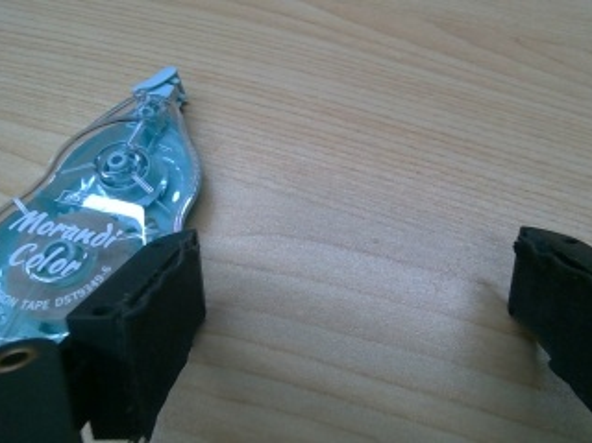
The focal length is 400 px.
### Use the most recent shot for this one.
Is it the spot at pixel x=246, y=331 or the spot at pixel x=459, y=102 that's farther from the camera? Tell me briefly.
Farther: the spot at pixel x=459, y=102

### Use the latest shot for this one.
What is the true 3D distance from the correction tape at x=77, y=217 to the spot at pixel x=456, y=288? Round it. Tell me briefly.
4 inches or so.

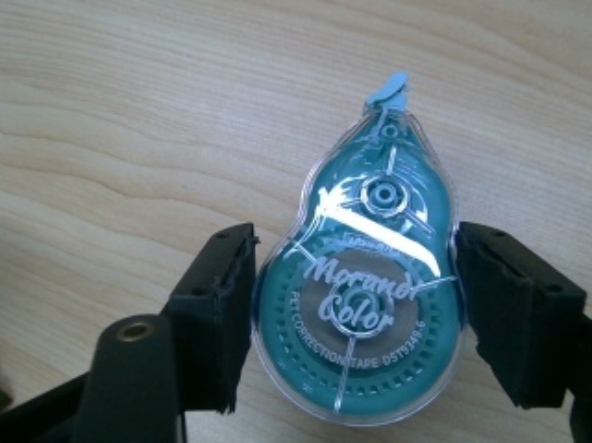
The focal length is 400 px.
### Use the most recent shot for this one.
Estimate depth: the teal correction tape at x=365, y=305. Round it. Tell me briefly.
Somewhere near 3 inches.

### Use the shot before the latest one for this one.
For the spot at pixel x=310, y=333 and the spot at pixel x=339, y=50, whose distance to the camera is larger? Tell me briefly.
The spot at pixel x=339, y=50 is further away.

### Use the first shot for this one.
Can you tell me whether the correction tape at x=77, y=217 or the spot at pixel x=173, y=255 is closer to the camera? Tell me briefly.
The spot at pixel x=173, y=255 is the nearer one.

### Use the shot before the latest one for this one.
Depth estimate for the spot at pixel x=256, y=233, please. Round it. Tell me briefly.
It's 5 inches away.

